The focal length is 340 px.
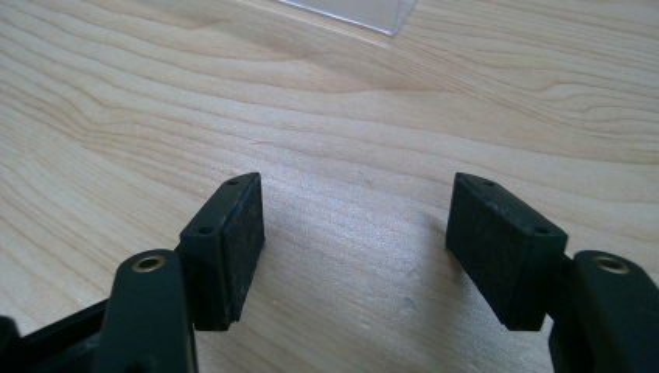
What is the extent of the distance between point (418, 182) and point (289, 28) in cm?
9.6

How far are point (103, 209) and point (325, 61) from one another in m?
0.10

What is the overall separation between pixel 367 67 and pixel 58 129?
0.413ft

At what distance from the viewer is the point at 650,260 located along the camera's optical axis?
0.343ft

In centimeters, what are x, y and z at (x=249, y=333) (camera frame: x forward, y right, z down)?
(9.4, -2.2, 4.1)

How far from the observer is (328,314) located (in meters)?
0.10

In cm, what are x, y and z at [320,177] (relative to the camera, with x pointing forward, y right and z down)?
(11.9, -0.3, -0.3)

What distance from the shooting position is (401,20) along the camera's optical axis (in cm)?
15.5

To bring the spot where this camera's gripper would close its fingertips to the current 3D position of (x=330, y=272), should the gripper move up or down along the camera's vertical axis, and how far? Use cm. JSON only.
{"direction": "down", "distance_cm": 2.0}

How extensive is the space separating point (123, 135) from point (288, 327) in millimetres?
95

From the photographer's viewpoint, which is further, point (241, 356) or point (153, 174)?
point (153, 174)

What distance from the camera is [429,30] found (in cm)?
15.7

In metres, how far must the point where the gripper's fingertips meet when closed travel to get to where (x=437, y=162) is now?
0.04

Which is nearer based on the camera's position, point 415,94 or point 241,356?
point 241,356

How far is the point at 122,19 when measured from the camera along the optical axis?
0.531 ft

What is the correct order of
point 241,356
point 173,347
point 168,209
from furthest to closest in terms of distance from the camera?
point 168,209, point 241,356, point 173,347

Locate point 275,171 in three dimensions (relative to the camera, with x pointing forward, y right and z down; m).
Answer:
(0.120, -0.019, -0.005)

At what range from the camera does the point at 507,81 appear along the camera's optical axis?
0.463 ft

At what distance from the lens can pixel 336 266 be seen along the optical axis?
0.340 ft

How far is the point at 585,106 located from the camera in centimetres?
13.5

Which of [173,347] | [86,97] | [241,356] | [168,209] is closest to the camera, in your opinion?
[173,347]

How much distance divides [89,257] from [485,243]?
11.5 centimetres

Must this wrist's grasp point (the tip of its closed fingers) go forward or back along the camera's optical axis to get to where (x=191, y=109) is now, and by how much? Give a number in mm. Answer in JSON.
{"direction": "forward", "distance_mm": 22}

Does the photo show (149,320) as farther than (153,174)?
No

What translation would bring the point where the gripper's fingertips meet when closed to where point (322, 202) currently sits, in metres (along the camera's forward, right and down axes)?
(0.002, -0.011, -0.001)

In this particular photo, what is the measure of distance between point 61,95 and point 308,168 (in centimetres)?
10.9

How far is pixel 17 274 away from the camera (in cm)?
10.3
